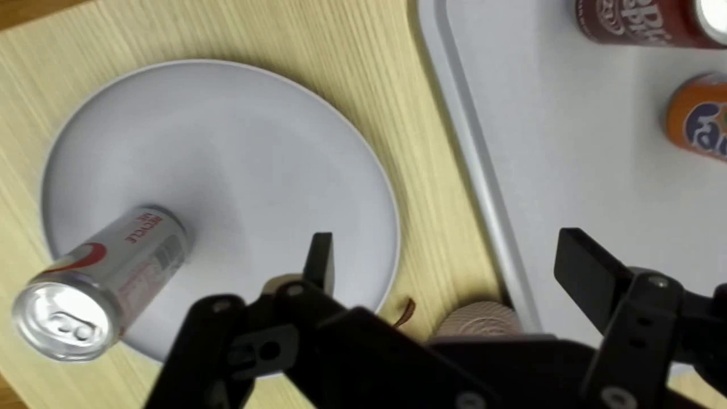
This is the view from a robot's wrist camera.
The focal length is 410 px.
> Find the true width of the silver Coke can. Tell me briefly.
Roughly 56 millimetres.
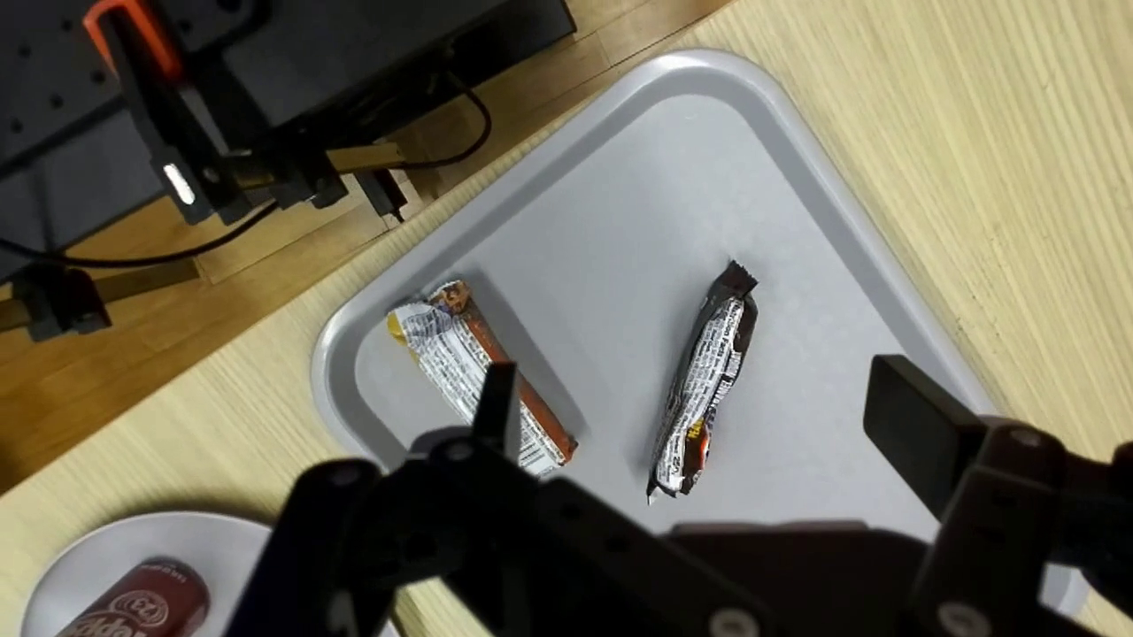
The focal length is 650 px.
> Find the true width of the dark-wrapped bar at (705, 381). Tell me briefly.
Roughly 28 millimetres.
